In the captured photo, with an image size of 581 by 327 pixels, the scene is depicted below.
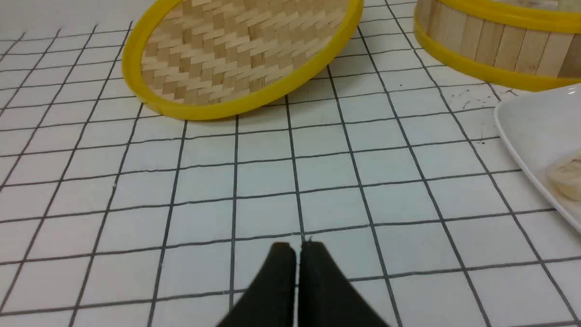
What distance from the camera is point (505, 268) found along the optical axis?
25.6 centimetres

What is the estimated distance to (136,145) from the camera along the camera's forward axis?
354 millimetres

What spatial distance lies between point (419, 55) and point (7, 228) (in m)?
0.385

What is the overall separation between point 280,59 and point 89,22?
27.8 cm

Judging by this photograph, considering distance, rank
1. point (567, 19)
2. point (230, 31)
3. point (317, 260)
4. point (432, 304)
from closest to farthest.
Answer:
point (317, 260) → point (432, 304) → point (567, 19) → point (230, 31)

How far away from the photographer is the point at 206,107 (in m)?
0.362

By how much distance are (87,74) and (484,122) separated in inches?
14.80

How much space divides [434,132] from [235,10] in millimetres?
241

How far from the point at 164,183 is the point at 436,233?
192mm

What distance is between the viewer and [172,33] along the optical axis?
0.446m

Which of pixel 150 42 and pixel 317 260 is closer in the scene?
pixel 317 260

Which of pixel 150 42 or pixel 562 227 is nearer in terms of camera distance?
pixel 562 227

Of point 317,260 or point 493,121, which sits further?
point 493,121

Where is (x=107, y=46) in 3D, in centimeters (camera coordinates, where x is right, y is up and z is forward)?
(-20.2, 12.9, 48.3)

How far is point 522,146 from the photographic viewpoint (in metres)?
0.321

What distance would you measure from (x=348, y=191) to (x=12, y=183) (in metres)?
0.250

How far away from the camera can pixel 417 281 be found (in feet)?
0.829

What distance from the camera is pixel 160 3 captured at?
1.524 feet

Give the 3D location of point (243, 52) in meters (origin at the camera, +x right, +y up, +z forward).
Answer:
(-0.045, 0.107, 0.420)

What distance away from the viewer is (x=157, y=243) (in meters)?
0.281

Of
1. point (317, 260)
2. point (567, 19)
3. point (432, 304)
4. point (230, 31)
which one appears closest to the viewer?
point (317, 260)

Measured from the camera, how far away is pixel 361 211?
0.964 feet

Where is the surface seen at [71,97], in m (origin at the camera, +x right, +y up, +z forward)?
(-0.206, 0.062, 0.410)
